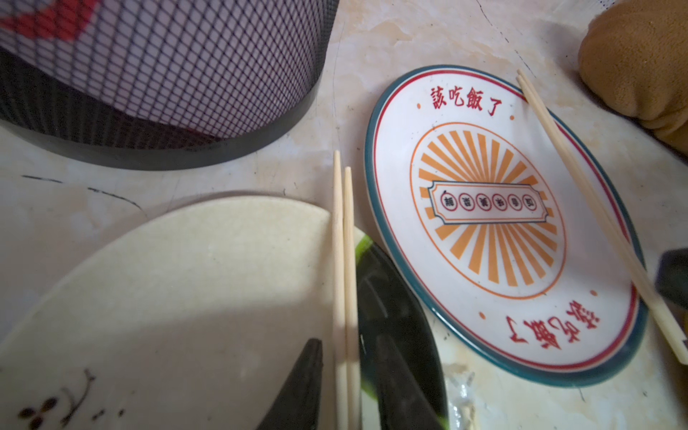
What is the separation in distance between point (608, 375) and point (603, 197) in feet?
0.41

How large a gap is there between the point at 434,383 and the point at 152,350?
0.369 feet

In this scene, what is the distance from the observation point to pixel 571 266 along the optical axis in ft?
0.54

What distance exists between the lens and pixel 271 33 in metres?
0.10

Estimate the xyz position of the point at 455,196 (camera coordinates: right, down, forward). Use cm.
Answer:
(7.3, -1.0, 16.3)

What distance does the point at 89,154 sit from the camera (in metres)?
0.11

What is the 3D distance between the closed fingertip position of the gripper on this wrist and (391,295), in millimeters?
32

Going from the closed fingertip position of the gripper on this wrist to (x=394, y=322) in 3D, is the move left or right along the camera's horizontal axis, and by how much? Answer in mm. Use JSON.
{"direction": "right", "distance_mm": 22}

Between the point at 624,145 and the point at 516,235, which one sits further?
the point at 624,145

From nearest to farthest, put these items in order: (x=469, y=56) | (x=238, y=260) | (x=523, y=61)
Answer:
1. (x=238, y=260)
2. (x=469, y=56)
3. (x=523, y=61)

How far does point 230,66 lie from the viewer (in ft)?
0.32

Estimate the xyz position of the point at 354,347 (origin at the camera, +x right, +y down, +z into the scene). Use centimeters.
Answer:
(0.3, 4.8, 9.3)

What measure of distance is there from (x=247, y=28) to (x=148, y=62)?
36 mm

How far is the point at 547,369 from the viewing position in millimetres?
114

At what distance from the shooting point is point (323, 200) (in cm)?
14.1

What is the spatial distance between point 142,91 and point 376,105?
11.3 cm

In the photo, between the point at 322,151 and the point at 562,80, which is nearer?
the point at 322,151

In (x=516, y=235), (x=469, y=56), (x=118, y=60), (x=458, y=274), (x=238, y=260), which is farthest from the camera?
(x=469, y=56)

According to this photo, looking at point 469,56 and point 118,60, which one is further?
point 469,56

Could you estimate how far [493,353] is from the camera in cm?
10.8

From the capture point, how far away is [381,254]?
119 mm

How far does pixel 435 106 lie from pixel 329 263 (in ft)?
0.46

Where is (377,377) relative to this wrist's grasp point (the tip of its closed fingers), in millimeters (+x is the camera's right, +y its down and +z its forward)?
(9, -2, -19)

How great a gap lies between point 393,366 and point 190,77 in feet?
0.40

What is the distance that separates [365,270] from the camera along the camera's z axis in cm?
11.9

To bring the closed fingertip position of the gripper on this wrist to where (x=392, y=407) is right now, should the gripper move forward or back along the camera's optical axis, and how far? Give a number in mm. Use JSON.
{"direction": "back", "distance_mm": 33}

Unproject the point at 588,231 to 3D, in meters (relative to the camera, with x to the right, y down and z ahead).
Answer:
(0.176, 0.013, 0.177)
